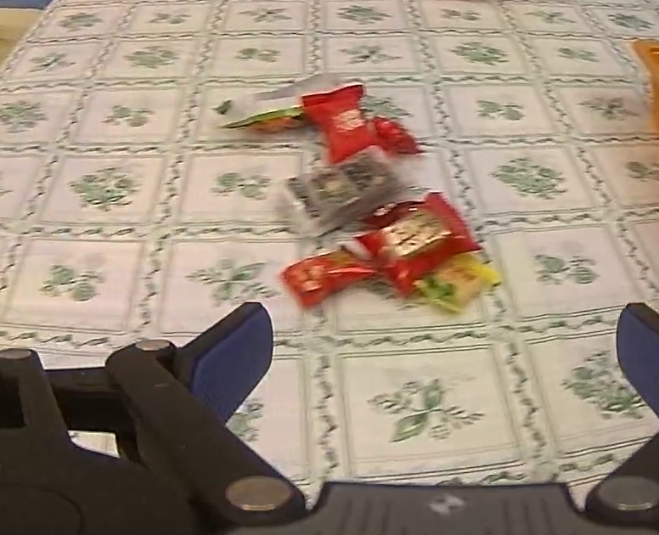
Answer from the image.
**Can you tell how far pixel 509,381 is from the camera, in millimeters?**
318 mm

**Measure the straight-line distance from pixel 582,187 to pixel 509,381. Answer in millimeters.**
177 mm

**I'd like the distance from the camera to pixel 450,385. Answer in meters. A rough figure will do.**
0.32 m

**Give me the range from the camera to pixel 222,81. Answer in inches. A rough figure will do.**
20 in

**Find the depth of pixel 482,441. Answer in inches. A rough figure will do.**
12 in

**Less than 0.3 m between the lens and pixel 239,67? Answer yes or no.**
no

